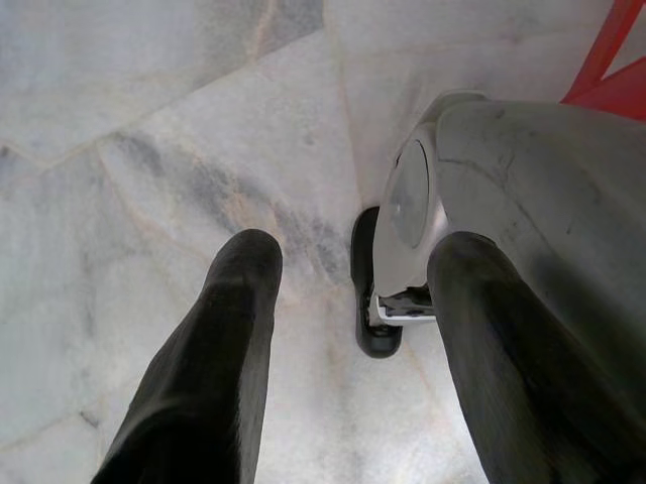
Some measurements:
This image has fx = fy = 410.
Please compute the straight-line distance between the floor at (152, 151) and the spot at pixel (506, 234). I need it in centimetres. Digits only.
55.6
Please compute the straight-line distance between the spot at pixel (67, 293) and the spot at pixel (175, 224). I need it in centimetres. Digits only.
18.6
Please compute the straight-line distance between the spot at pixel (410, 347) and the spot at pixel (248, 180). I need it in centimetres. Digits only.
32.6
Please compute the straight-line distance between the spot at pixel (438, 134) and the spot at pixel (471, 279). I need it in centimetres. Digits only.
14.4
